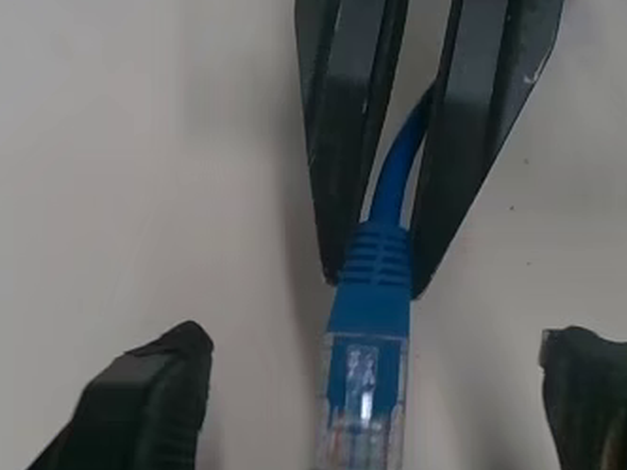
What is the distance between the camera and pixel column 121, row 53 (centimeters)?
21.5 cm

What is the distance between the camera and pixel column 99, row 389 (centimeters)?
7.9 cm

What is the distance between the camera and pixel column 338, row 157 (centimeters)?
10.4 cm

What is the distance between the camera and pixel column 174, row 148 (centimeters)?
18.9 cm

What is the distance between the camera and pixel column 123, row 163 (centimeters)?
18.9 cm

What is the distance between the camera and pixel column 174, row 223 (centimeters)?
17.5 cm

